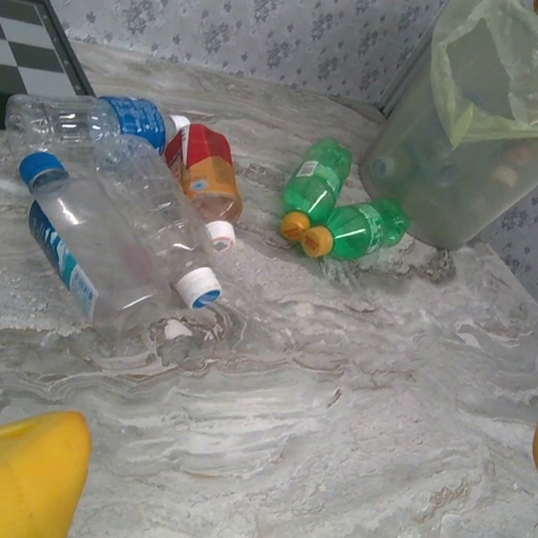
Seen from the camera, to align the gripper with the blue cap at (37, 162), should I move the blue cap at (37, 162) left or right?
right

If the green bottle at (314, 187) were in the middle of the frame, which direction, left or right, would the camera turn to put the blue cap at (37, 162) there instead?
left

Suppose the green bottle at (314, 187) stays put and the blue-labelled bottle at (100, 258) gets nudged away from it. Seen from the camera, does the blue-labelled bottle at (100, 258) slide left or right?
left

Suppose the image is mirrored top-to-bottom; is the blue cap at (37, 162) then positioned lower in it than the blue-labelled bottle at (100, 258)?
yes

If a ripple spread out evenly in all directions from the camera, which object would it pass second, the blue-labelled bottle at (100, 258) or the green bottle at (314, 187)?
the green bottle

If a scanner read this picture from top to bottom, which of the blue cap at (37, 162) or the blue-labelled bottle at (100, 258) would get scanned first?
the blue cap

